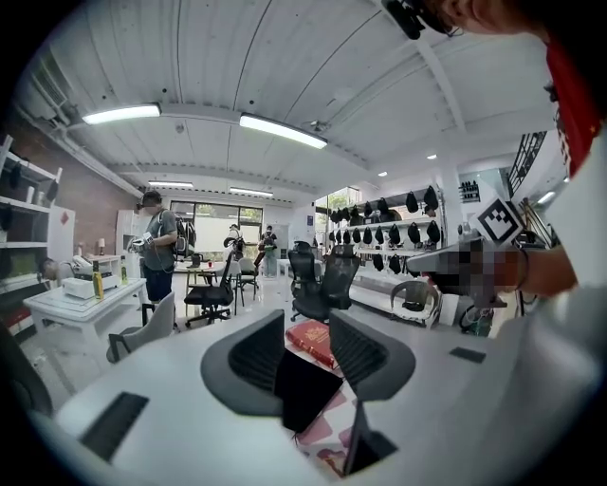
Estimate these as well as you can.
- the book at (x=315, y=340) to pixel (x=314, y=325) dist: 0.12 metres.
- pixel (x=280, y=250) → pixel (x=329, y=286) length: 3.56 metres.
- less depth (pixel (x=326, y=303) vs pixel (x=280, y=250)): Pixel (x=326, y=303).
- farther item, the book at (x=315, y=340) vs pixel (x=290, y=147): Pixel (x=290, y=147).
